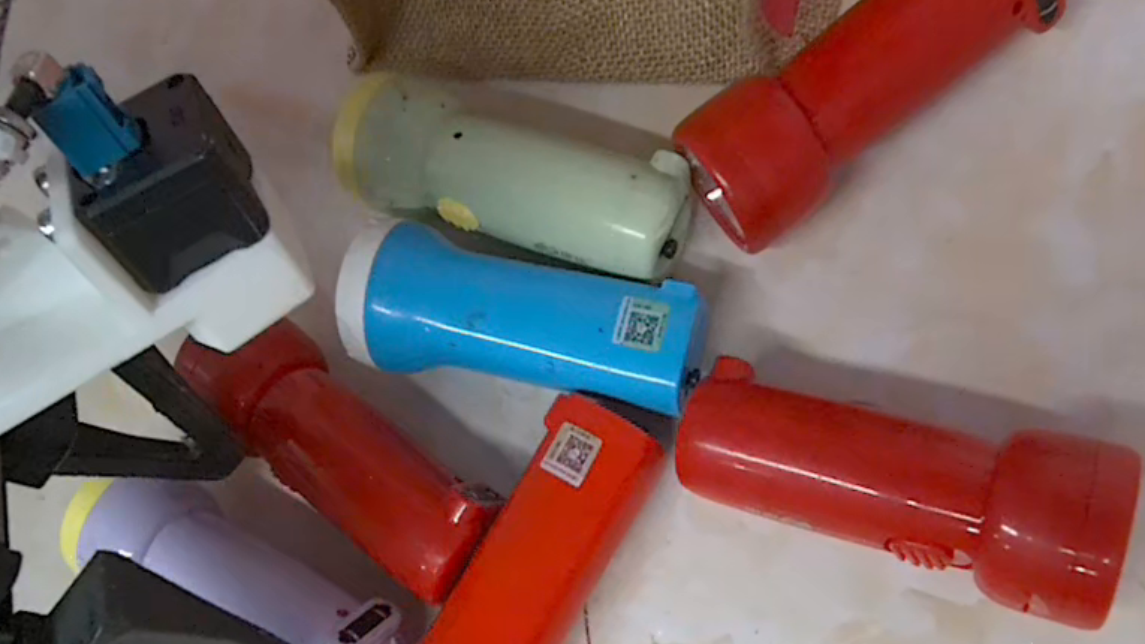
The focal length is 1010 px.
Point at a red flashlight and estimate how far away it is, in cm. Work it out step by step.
Location: (1027, 505)
Endpoints: (679, 431), (1127, 543)
Size in the image = sqrt((1127 - 679)**2 + (543 - 431)**2) = 462 px
True size ~ 12.0 cm
Distance from the camera = focal length * true size / size in the image = 1010 * 12.0 / 462 = 26.2 cm
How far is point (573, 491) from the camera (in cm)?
30.2
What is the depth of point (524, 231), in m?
0.333
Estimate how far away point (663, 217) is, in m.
0.315
